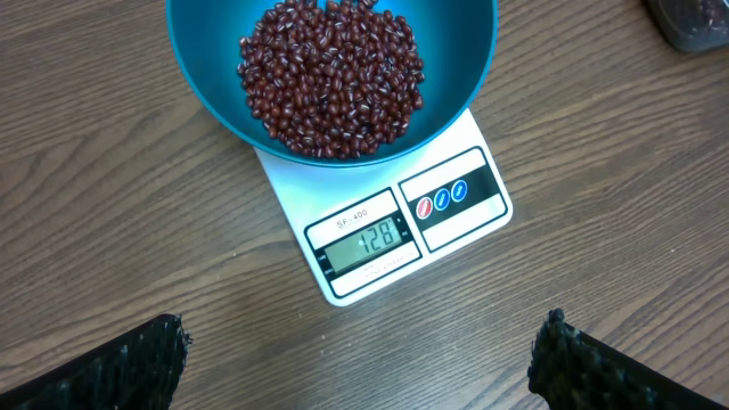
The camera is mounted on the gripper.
**how far left or right do the fingers have to go to be in line with the blue bowl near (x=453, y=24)
Answer in a sentence.**
The left/right gap between the gripper fingers and the blue bowl measures 55 mm right.

**Is the gripper pointing at the white scale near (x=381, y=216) tightly enough, meaning within 20 mm?**
no

**How far does the display sit to either side of the jaws? Answer in a sentence.**
Measured sideways from the fingers, the position of the display is 4 mm right.

**What is the up/down distance the TCP must travel in the tool frame to align with the blue bowl? Answer in a sentence.**
Looking through the wrist camera, the vertical separation between the gripper's forward line and the blue bowl is 73 mm up.

**How far in front of the end effector tip, along its axis, is the blue bowl? Answer in a sentence.**
The remaining forward travel before the fingers are even with the blue bowl is 183 mm.

**Distance the end effector must still advance to come level with the display? Answer in a sentence.**
The along-axis distance from the fingertips to the display works out to 152 mm.

